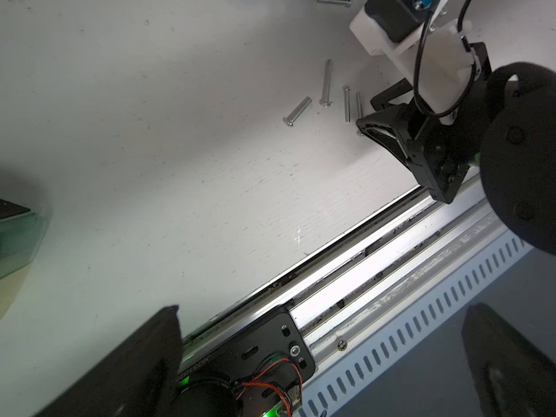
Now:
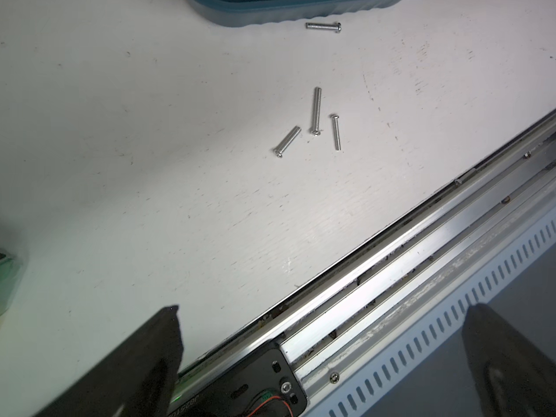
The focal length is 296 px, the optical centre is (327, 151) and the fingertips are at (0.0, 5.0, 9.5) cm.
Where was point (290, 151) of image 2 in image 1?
[300, 122]
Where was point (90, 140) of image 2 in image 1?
[109, 103]
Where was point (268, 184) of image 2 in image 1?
[279, 152]
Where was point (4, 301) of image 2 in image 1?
[29, 253]
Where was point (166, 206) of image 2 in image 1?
[181, 170]
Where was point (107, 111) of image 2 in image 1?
[125, 76]
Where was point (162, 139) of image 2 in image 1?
[178, 105]
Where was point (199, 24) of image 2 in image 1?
out of view
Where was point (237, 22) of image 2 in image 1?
out of view
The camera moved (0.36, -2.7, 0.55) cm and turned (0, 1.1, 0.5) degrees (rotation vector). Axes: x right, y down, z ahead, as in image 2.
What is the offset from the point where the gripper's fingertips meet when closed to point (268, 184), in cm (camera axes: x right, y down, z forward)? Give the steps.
Same point in image 1: (279, 152)
Lens distortion: small, but non-square pixels can throw off triangulation
Estimated depth ~ 27.6 cm
Right of the camera ~ -5.5 cm
Down from the camera ~ 2.8 cm
Offset = (right, down, depth) - fingertips = (-5.5, 2.8, 27.6) - (0.0, 5.0, 9.5) = (-5.5, -2.2, 18.1) cm
Is that point where the fingertips would close? no
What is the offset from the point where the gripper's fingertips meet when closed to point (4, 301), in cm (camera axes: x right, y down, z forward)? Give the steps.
Same point in image 1: (29, 253)
Lens distortion: small
With the camera's turn undone = (29, 253) rotated by (0, -1.1, -0.5) degrees = (18, 258)
Shift in y = 258 - 301 = -43 px
Pixels from centre = 258 - 151 = 107 px
Depth = (focal length * move down - pixels from centre * move ahead) / shift = (296 * (-2.7) - 107 * 0.55) / (-43) = (-799.2 - 58.85) / (-43) = -858.05 / (-43) = 20.0 cm
Right of the camera ~ -21.9 cm
Down from the camera ~ 9.5 cm
Offset = (right, down, depth) - fingertips = (-21.9, 9.5, 20.0) - (0.0, 5.0, 9.5) = (-21.9, 4.5, 10.5) cm
Is that point where the fingertips would close? no
